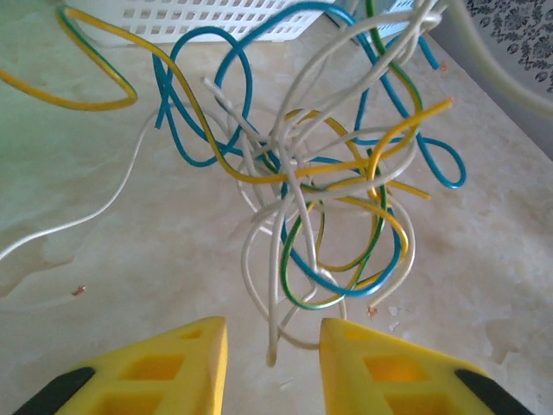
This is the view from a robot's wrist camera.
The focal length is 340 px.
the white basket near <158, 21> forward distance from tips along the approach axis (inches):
7.0
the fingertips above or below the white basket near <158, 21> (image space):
below
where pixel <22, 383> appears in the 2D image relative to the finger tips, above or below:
below
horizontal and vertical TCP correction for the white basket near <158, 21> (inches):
left 2.9 / up 3.4
